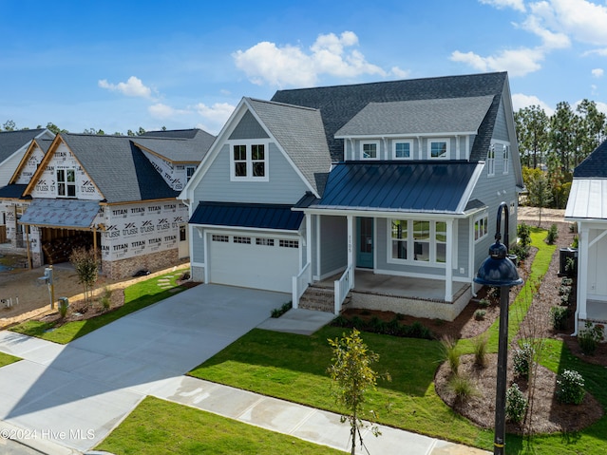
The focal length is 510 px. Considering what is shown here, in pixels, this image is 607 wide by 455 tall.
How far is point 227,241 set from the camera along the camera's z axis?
21.3 metres

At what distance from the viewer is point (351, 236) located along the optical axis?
58.3ft

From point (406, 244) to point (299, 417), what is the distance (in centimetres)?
1030

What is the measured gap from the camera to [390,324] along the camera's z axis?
15.3m

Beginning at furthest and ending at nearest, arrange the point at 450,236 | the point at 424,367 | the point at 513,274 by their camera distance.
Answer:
the point at 450,236
the point at 424,367
the point at 513,274

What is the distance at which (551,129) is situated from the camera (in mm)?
56806

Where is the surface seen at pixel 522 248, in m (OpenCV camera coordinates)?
(10.90, 1.04, 25.37)

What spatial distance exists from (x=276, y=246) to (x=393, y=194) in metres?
5.23

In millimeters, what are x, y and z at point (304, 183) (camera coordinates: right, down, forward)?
(36, -1624, 18953)

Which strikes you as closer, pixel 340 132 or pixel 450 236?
pixel 450 236

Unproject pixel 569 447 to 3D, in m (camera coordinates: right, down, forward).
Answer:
(4.69, 3.88, 9.00)

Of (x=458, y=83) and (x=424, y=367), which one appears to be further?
(x=458, y=83)

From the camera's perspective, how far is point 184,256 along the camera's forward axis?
28197 mm

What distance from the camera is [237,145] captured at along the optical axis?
2026 cm

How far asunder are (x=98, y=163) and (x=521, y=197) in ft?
141

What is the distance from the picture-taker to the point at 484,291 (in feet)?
63.1

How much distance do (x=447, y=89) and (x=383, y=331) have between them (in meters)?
12.6

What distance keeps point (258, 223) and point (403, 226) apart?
5488mm

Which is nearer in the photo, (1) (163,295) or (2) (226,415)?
(2) (226,415)

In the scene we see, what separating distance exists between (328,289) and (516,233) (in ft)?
52.2

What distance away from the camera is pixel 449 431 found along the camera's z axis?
31.9 feet

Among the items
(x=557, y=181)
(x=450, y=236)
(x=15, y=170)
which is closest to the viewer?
(x=450, y=236)

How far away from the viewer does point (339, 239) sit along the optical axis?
2085 centimetres
